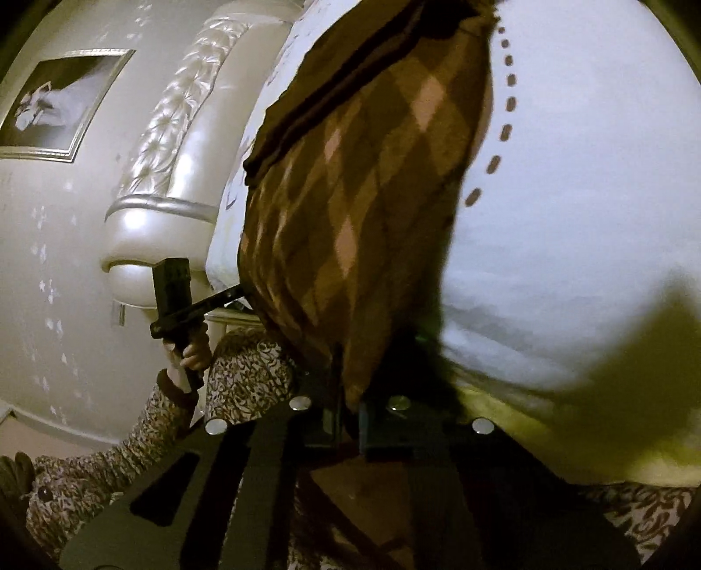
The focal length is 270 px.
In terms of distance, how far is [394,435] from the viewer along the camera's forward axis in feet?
0.231

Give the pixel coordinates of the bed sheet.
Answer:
[569, 197]

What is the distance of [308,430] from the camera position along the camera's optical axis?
7.5cm

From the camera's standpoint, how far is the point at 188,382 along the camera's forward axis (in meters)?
0.363

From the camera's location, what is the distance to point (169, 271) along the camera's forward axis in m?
0.345

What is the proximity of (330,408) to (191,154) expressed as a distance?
1268mm

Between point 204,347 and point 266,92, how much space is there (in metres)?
0.851

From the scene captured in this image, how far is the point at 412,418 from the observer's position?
0.252 feet

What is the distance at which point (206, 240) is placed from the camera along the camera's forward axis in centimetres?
98.9

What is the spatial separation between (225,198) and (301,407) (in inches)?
38.13

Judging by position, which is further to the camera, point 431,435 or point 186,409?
point 186,409

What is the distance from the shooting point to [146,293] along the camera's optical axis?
962 millimetres

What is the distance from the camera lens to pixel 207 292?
3.483 ft

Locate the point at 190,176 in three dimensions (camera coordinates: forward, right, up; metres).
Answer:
(0.944, -0.694, 0.464)

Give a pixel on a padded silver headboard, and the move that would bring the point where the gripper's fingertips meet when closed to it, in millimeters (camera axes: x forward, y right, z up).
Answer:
(175, 132), offset (783, -831, 750)

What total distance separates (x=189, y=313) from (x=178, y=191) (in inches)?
35.10

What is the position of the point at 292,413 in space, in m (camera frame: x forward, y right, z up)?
(0.078, -0.019, -0.041)

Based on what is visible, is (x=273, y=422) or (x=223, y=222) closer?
(x=273, y=422)

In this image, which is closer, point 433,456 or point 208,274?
point 433,456
